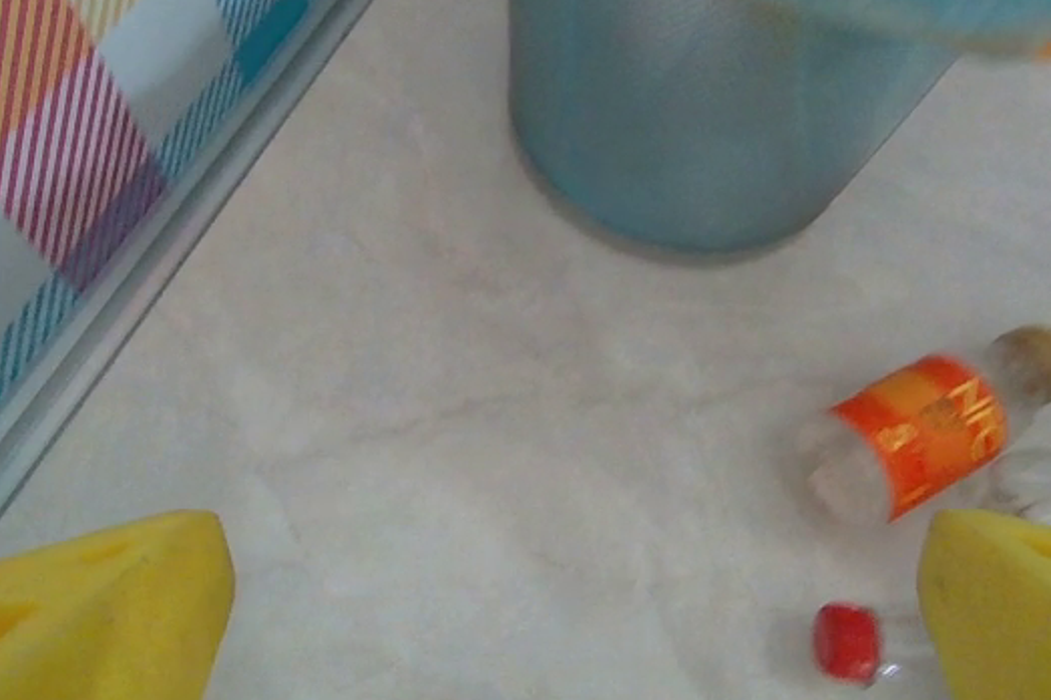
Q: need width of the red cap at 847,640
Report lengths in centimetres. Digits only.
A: 2.7
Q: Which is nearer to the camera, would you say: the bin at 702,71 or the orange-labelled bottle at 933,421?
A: bin
